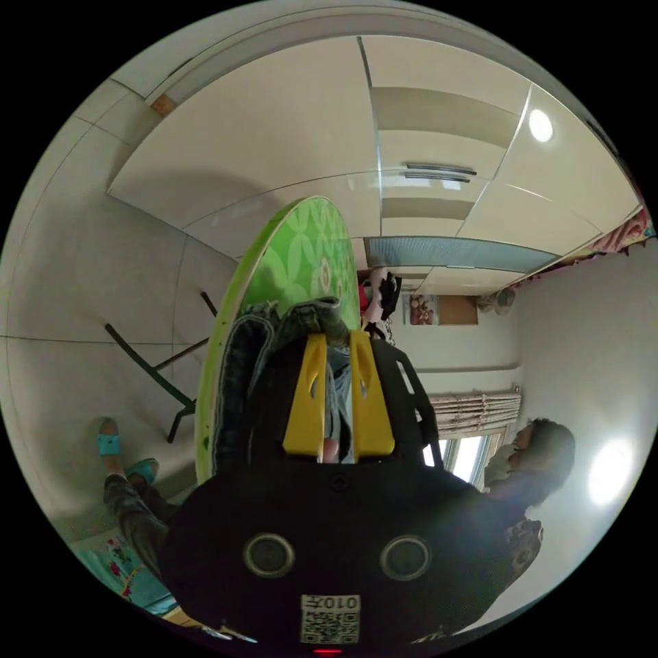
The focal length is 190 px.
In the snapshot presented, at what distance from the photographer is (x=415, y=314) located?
2.498 m

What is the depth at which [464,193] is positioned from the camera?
0.516 meters

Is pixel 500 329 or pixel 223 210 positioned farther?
pixel 500 329

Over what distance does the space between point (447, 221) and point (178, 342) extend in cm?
149.8

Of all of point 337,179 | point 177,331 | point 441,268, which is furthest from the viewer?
point 441,268

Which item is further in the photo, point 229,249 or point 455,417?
point 455,417

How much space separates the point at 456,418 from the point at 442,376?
23.38 inches

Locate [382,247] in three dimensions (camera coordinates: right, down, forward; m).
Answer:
(0.313, -0.534, 1.088)

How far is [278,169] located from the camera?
19.01 inches

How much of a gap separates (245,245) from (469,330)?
2838 mm

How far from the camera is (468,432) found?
207.2cm

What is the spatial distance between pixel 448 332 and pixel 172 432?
2.996 m

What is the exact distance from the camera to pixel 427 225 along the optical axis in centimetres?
80.2

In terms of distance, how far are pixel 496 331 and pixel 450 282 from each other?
1.447 metres

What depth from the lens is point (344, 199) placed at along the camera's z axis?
66.3 centimetres

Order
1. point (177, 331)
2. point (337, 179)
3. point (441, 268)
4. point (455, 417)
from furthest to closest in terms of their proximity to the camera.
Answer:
point (455, 417) > point (441, 268) > point (177, 331) > point (337, 179)

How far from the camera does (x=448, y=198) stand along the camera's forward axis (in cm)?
57.0

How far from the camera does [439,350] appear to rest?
2395 millimetres

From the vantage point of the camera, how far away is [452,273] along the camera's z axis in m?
1.423

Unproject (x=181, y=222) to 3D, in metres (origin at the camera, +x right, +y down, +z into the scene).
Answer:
(-0.748, -0.558, 0.678)

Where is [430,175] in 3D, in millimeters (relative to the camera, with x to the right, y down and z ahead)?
(339, -549, 470)

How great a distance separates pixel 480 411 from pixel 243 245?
3.108 m

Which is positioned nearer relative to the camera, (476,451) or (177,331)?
(177,331)
